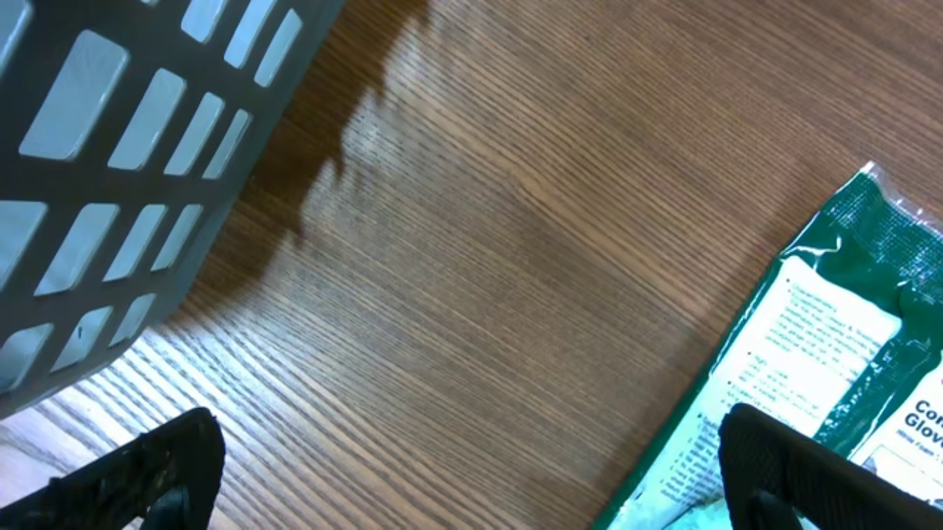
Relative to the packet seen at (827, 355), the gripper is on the left.
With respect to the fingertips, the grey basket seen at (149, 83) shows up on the left side of the frame.
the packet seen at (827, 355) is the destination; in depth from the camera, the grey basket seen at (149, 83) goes farther
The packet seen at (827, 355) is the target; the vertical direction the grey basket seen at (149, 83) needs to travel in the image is down.
